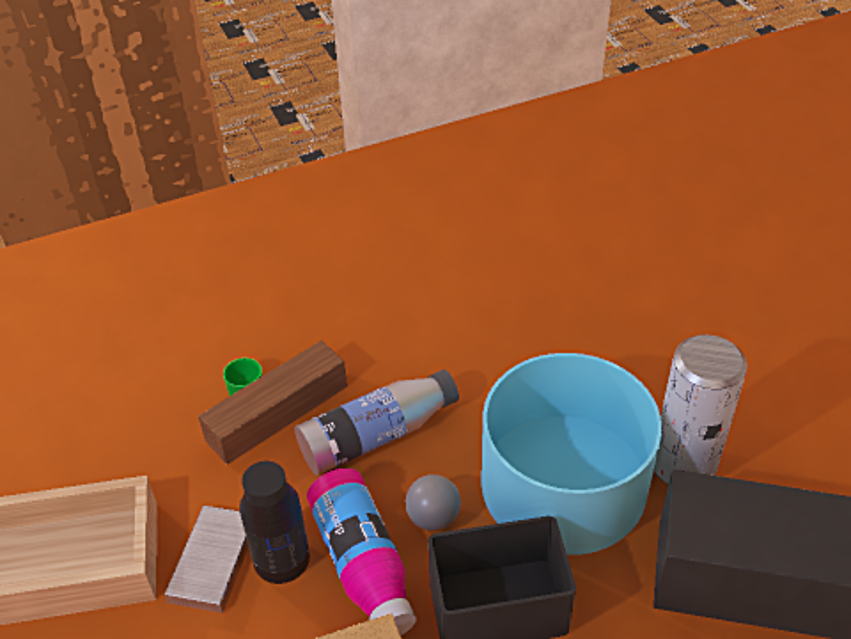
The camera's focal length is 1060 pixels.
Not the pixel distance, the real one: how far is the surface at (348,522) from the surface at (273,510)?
About 0.065 meters

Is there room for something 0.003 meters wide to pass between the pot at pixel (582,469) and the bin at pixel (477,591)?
Yes

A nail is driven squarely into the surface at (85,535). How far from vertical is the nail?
About 0 degrees

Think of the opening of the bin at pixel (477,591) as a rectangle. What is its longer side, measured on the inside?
About 0.089 meters

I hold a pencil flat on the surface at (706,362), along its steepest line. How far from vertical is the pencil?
About 90 degrees

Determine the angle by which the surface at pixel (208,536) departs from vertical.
About 90 degrees

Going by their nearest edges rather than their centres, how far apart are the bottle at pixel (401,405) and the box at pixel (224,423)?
About 0.025 meters

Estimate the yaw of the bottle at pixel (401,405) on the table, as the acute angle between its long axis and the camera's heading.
About 62 degrees

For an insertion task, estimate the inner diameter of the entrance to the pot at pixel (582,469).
About 0.129 meters

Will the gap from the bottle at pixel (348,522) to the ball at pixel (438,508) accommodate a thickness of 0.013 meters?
Yes

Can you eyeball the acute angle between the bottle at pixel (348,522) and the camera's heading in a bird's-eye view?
About 22 degrees

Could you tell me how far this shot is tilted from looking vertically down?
About 44 degrees

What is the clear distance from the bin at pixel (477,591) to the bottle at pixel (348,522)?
About 0.016 meters

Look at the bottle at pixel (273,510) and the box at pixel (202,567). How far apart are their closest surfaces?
About 0.007 meters

